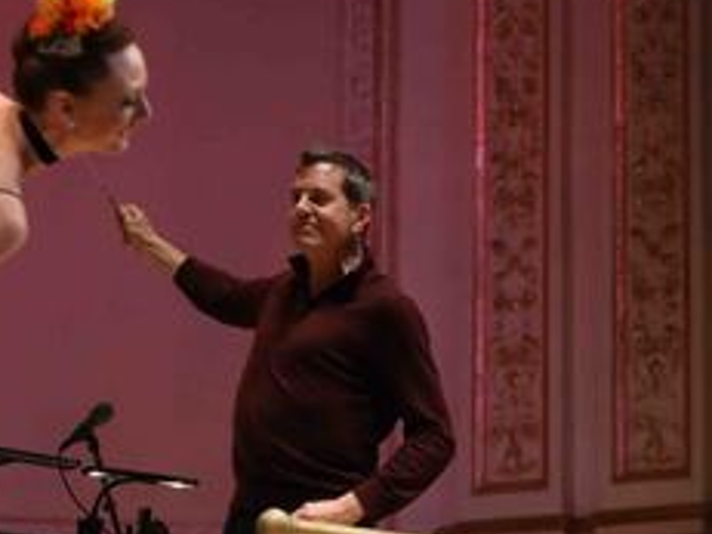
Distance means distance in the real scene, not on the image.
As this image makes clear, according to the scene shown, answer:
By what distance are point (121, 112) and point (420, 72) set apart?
483 inches

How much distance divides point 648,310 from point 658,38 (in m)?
0.92

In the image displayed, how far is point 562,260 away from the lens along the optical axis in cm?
2024

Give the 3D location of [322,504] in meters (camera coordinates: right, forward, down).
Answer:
(-0.06, 11.33, 0.44)

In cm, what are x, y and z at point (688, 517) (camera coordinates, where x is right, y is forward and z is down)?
(105, 1941, 78)

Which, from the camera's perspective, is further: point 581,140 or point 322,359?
point 581,140

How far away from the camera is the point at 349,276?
12183 millimetres

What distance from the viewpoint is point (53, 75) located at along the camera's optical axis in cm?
859

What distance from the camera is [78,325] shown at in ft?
68.3

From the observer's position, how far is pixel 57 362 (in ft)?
68.0

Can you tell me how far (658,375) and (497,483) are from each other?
0.68m

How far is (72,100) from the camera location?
861 cm

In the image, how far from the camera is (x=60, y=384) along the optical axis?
815 inches

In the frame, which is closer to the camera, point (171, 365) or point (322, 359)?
point (322, 359)

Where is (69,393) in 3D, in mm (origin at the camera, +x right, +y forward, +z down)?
(-960, 20692, 423)

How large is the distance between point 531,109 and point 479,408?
3.32ft

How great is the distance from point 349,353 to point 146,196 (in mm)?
9006

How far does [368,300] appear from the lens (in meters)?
12.0

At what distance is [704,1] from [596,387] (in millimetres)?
1323

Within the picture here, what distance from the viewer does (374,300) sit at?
39.4 ft

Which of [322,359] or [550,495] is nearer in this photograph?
[322,359]
